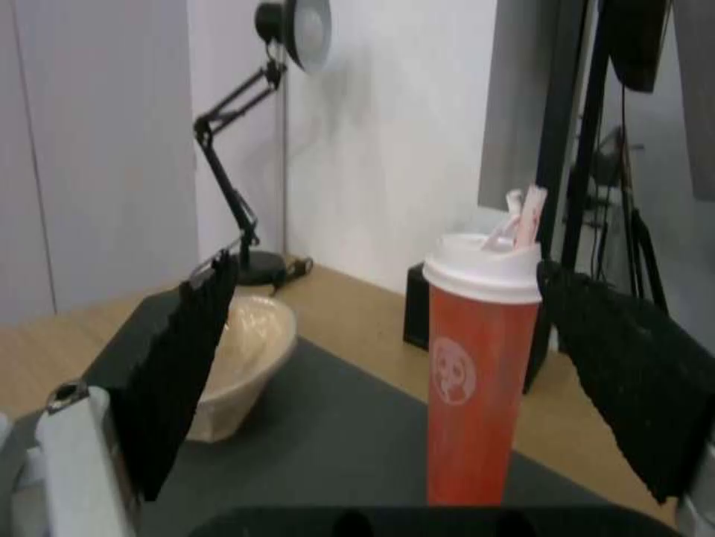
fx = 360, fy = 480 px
Q: How far is the cup @ (477, 365) from where the picture was taken in mm?
A: Close to 248 millimetres.
Q: Determine whether the spot at pixel (199, 372) is positioned at a distance of less than 210 millimetres from the camera. (yes/no)
A: yes
Q: What's the distance to the spot at pixel (627, 241) from the camera position in mm?
A: It's about 2003 millimetres away.
